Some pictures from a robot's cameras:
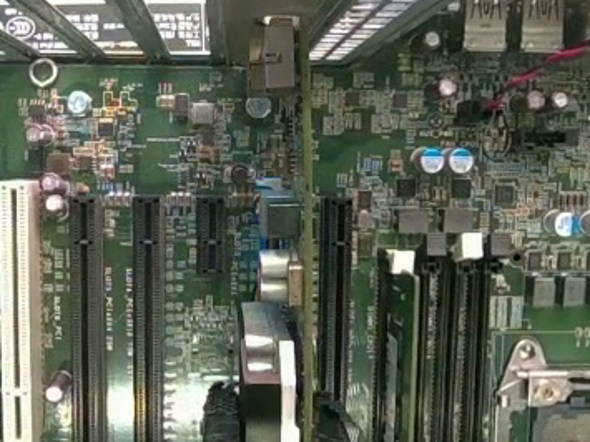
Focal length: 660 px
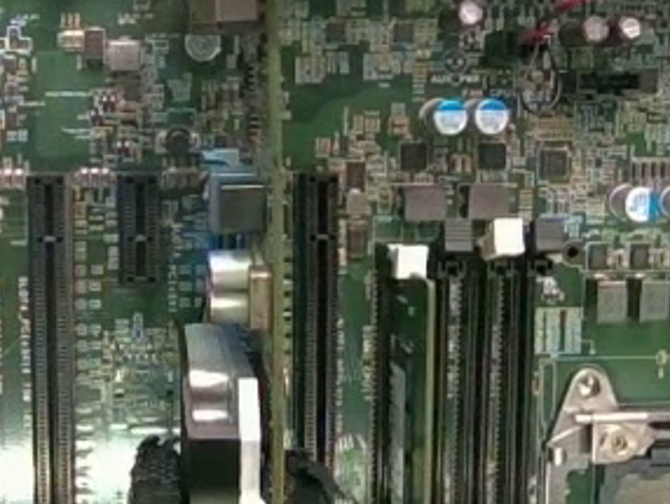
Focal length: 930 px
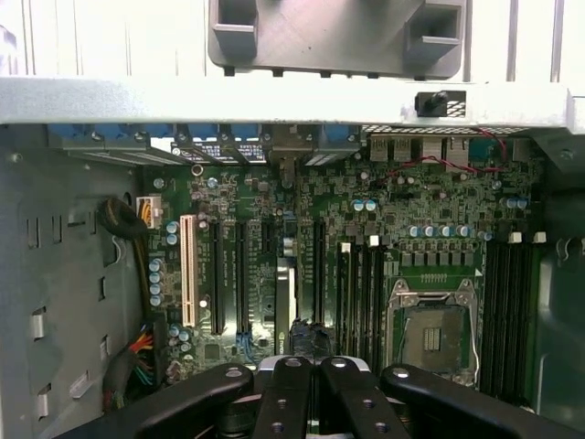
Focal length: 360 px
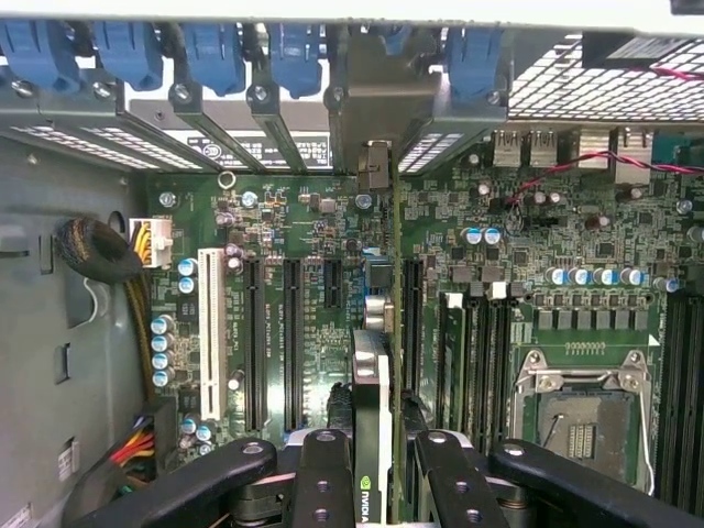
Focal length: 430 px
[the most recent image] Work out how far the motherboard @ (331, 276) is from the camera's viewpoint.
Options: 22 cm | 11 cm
22 cm
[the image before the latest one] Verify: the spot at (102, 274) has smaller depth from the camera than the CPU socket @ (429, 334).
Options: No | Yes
Yes
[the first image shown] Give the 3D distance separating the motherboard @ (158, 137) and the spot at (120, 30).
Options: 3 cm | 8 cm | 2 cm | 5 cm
5 cm
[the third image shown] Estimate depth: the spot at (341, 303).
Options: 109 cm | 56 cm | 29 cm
29 cm
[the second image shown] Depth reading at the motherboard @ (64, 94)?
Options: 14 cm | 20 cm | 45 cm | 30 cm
20 cm
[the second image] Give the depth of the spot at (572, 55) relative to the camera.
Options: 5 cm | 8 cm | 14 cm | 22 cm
22 cm
